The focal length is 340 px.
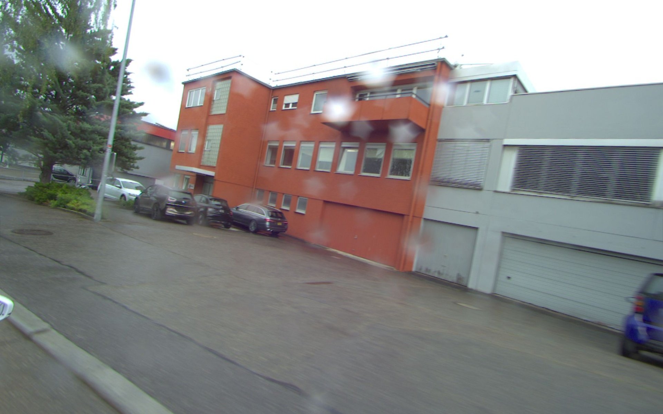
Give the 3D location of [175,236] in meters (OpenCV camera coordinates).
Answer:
(-4.95, 0.61, 10.71)

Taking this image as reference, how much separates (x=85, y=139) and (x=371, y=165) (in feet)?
55.5

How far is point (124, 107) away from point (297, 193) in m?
9.85

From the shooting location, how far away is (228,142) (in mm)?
22450

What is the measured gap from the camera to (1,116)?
12.9 m

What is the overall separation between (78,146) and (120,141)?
381 cm

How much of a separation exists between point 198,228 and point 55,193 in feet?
17.1

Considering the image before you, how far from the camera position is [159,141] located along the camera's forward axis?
31182mm

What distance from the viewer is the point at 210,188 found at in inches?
941

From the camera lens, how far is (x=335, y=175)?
19207 mm

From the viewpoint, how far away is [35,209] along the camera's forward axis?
38.2ft

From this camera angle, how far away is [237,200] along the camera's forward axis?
23.6 m

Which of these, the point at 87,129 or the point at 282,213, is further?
the point at 282,213

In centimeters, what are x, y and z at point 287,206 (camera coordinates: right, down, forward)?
(-295, -58, 2187)

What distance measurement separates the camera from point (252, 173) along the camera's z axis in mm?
24085

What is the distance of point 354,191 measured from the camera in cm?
1811

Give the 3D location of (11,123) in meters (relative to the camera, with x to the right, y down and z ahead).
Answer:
(-12.69, -3.53, 13.44)

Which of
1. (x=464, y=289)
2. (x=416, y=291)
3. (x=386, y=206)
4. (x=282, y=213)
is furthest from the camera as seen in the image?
(x=282, y=213)

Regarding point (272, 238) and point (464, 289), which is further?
point (272, 238)

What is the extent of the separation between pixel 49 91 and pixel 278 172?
39.9 ft

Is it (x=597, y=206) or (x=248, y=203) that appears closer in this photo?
(x=597, y=206)

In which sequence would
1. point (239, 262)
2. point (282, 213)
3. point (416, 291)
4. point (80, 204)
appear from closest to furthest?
point (239, 262) < point (416, 291) < point (80, 204) < point (282, 213)

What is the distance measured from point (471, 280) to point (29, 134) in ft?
63.8
